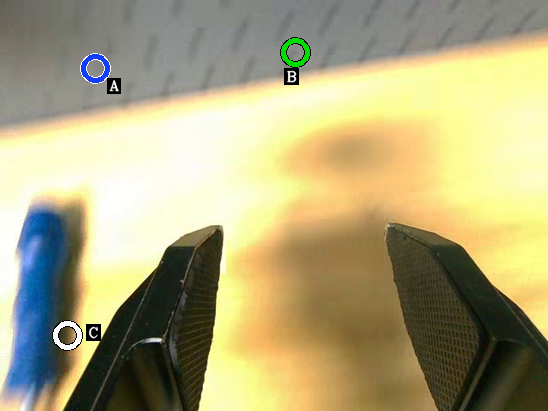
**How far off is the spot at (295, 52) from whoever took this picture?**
Close to 0.203 metres.

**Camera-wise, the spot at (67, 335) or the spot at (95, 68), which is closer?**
The spot at (67, 335) is closer.

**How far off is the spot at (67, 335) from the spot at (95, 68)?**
About 0.152 metres, straight-line.

